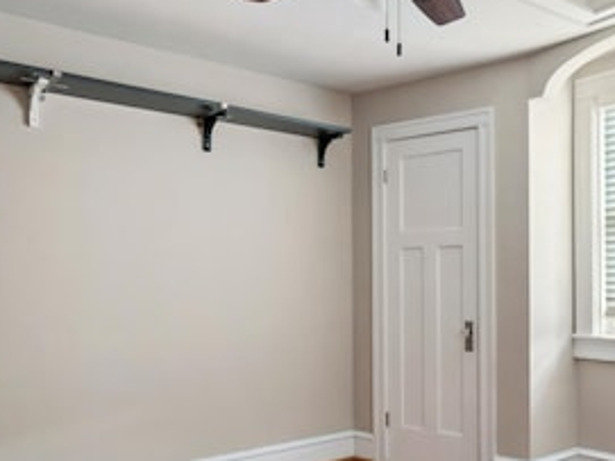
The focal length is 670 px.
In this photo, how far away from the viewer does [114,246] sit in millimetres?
3797

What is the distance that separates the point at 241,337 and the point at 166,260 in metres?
0.66

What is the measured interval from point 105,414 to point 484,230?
2372 millimetres

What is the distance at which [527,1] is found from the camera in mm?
3069

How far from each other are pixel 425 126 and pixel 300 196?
0.94 metres

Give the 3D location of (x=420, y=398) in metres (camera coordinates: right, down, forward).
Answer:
(0.75, 1.10, 4.21)

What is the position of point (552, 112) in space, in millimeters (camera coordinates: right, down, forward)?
(1486, -708, 3924)

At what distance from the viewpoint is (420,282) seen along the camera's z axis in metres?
4.29

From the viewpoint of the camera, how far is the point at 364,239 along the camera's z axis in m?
4.67

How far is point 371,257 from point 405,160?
2.30 feet

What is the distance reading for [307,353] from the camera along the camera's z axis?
448cm

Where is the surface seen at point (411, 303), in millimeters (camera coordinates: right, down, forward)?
(704, 485, 4343)

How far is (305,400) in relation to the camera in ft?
14.6

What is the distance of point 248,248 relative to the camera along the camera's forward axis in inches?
168

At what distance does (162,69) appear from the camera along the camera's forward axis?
401 centimetres

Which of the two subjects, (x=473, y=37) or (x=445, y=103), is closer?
(x=473, y=37)

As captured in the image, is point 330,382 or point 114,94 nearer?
point 114,94

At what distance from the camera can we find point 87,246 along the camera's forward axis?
372cm

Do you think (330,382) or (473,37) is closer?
(473,37)

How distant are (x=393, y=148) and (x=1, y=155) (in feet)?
7.48

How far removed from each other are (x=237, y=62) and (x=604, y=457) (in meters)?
3.22
